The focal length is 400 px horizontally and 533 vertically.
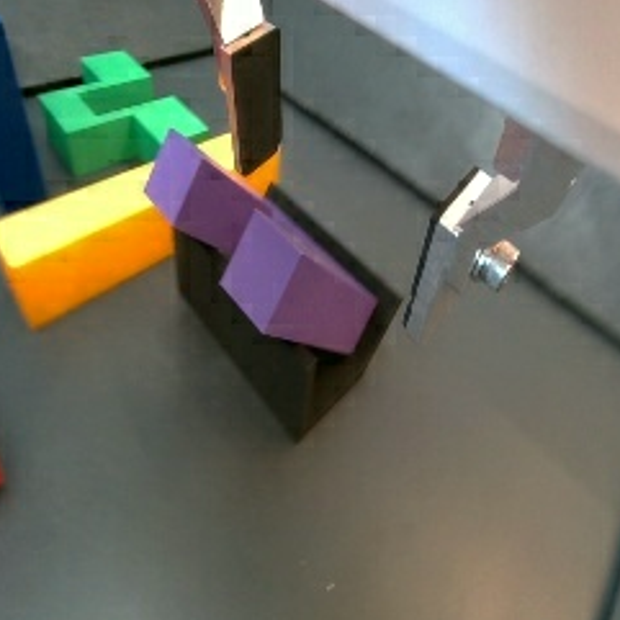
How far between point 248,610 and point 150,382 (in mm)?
110

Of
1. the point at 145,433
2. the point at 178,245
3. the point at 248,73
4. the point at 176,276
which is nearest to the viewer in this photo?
the point at 248,73

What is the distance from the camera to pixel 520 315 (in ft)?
1.03

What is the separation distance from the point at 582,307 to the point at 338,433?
0.23m

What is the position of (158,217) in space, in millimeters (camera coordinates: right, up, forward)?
(-103, 47, 272)

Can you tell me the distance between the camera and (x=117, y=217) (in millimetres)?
252

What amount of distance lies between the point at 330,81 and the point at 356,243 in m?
0.19

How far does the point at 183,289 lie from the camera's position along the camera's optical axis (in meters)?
0.27

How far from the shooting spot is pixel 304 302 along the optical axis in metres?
0.18

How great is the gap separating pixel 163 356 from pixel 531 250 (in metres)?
0.30

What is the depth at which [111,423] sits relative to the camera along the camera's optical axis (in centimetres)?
21.4

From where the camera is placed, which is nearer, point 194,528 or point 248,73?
point 248,73

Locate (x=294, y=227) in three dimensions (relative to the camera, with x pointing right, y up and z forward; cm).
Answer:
(-1.0, 4.1, 26.9)

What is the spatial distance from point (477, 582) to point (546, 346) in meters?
0.16

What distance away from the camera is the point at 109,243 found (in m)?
0.25

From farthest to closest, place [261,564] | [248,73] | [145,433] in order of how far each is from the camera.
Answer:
[145,433]
[261,564]
[248,73]

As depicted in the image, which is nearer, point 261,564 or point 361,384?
point 261,564

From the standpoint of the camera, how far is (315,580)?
18.5 centimetres

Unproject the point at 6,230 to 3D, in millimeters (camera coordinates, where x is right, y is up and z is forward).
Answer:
(-177, 35, 231)

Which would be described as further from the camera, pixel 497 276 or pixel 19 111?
pixel 19 111

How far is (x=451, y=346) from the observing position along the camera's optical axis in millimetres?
283

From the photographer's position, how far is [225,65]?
0.471ft

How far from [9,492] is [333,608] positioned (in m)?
0.16
